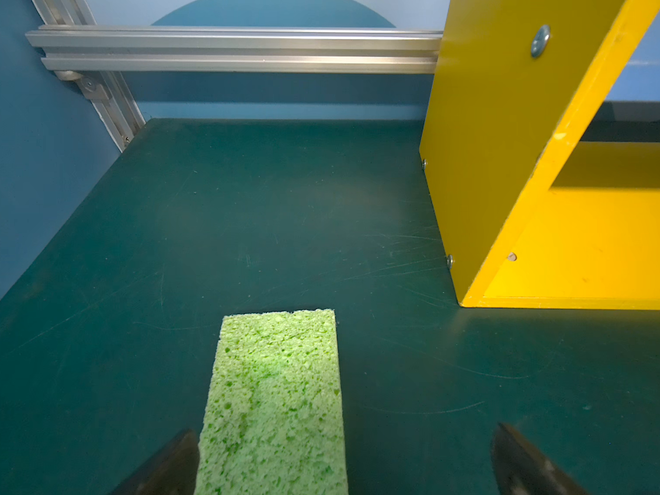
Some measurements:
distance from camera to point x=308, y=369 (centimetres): 16.2
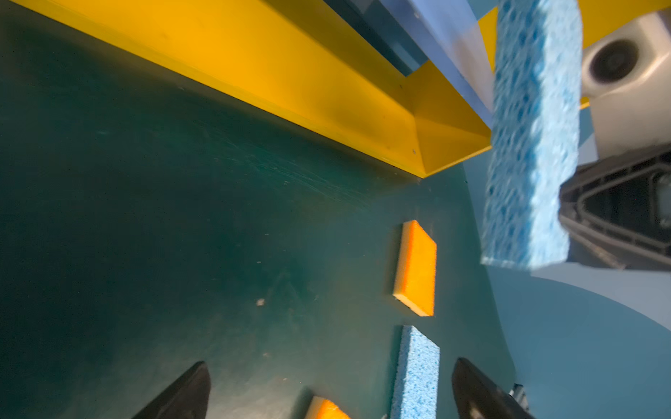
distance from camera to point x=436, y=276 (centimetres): 40.8
